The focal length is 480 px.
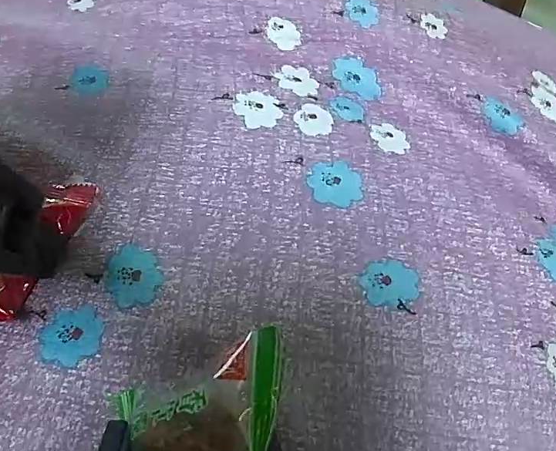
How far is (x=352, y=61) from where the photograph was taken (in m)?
0.234

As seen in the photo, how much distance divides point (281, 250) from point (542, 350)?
101 mm

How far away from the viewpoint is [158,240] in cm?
15.6

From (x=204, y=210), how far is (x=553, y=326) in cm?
13.6

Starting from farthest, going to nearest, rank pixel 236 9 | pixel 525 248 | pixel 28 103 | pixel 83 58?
1. pixel 236 9
2. pixel 83 58
3. pixel 28 103
4. pixel 525 248

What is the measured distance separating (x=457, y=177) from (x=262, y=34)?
12.5cm

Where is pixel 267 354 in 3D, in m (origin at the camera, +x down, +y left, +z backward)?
(0.028, 0.002, -0.103)

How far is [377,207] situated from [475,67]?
13.3cm

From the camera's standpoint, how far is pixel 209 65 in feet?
0.739

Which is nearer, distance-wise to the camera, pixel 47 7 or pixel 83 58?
pixel 83 58

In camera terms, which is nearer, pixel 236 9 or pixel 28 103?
pixel 28 103

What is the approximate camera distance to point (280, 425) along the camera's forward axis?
0.123 m

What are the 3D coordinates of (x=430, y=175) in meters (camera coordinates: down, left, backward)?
(-0.023, -0.064, -0.193)

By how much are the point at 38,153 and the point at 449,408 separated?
0.592 feet

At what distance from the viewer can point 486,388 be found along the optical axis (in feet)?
0.448

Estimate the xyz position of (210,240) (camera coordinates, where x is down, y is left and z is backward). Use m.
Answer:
(0.005, 0.023, -0.159)

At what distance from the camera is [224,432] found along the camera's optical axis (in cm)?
9.7

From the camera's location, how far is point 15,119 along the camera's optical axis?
19.1 cm

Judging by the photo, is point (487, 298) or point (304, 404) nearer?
point (304, 404)

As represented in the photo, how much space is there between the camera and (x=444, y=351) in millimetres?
143

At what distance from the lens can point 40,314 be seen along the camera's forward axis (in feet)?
0.437

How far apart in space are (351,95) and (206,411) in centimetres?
16.8

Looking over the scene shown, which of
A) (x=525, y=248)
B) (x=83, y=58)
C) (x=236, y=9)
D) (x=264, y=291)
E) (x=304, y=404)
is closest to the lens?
(x=304, y=404)
